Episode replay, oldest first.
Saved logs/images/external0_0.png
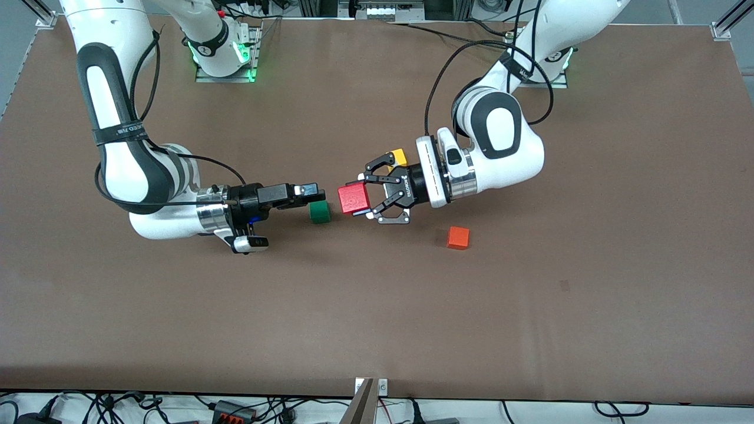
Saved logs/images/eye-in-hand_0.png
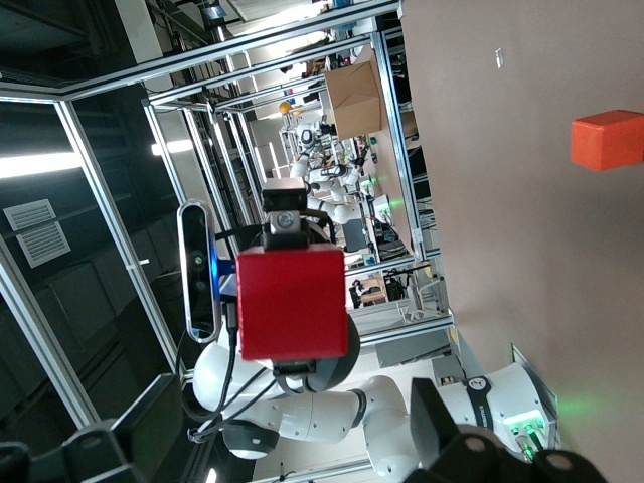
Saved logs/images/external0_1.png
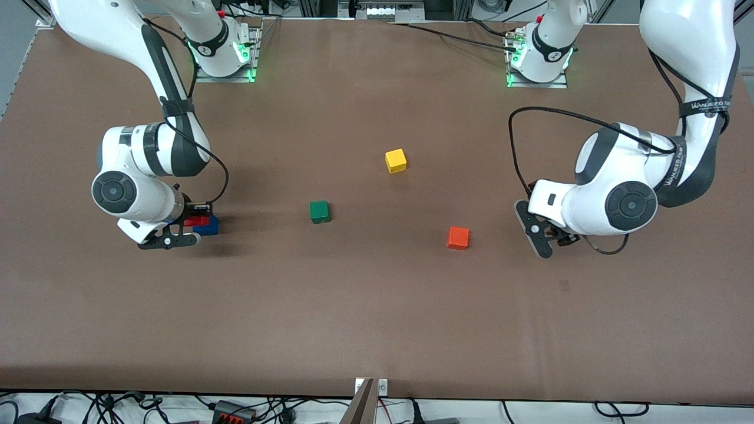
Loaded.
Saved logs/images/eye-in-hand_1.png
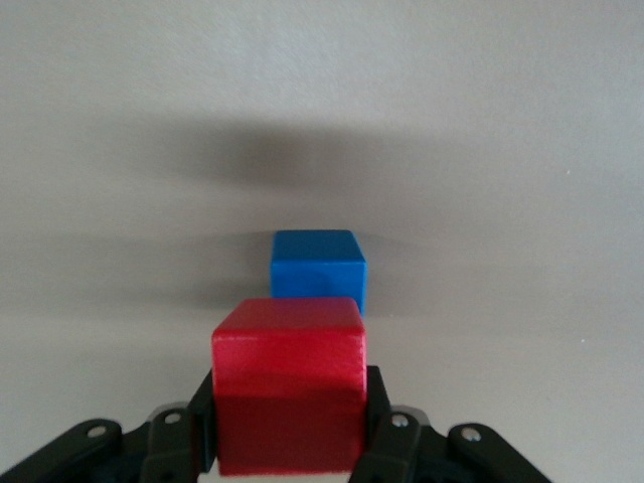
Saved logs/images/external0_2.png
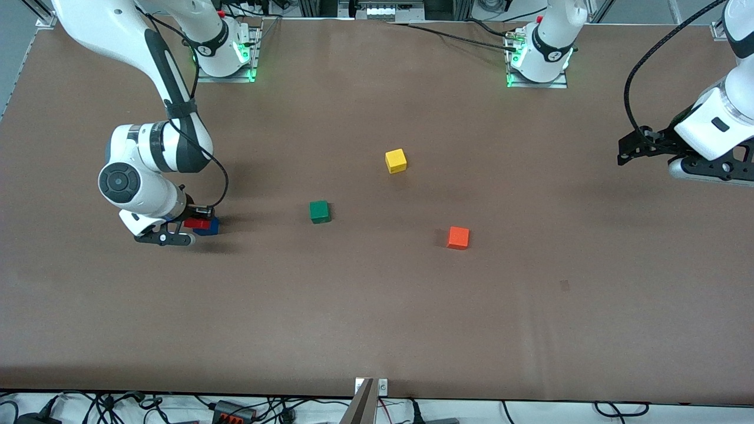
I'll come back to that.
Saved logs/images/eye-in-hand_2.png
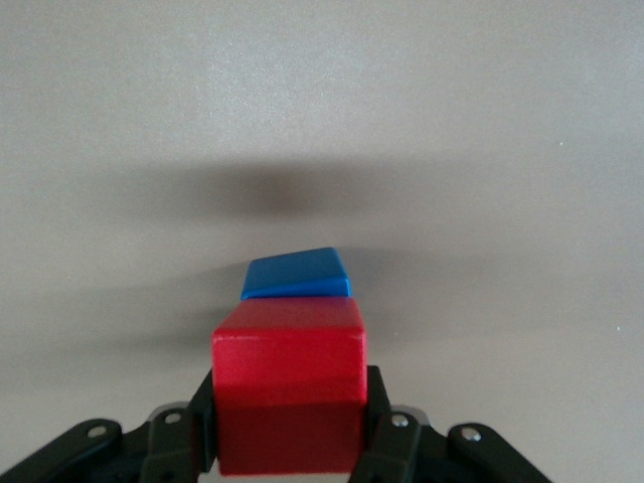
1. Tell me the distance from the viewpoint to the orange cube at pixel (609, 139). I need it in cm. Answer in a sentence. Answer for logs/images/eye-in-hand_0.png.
It's about 39.9 cm away.
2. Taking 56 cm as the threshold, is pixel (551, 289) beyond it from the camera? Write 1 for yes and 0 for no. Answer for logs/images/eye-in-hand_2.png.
0
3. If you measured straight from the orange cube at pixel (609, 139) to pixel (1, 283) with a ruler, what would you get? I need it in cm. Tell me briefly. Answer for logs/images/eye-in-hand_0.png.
About 120.4 cm, straight-line.
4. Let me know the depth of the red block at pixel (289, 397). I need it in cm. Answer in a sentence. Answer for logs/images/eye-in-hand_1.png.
It's 12.8 cm away.
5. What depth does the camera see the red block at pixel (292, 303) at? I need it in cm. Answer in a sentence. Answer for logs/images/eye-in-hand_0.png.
It's roughly 23.5 cm from the lens.
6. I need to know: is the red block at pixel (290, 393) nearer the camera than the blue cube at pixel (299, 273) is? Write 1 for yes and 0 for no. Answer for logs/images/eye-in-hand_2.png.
1
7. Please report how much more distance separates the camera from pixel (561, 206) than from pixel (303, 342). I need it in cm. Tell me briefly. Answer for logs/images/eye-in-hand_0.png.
About 35.0 cm.
